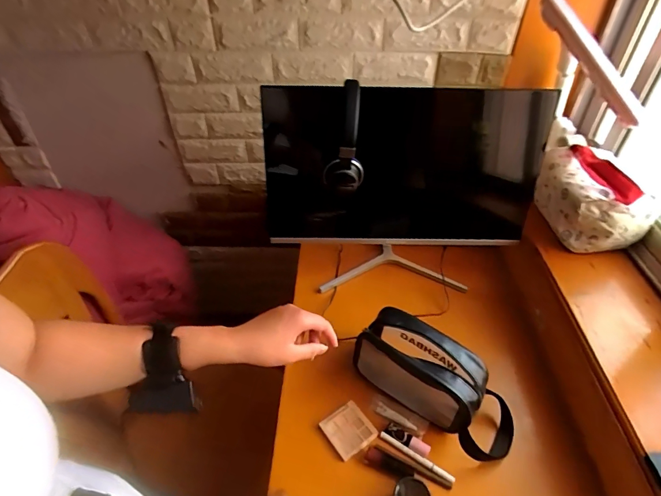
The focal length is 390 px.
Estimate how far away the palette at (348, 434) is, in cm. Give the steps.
Endpoints: (334, 411), (363, 449)
Physical span ≈ 7.9 cm
Apparent span = √((363 - 334)² + (449 - 411)²) = 48 px
Depth = focal length × physical span / apparent span = 390 × 7.9 / 48 = 64.2 cm
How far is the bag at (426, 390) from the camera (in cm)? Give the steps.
Endpoints: (360, 333), (511, 444)
Physical span ≈ 30.7 cm
Apparent span = √((511 - 360)² + (444 - 333)²) = 187 px
Depth = focal length × physical span / apparent span = 390 × 30.7 / 187 = 64.0 cm
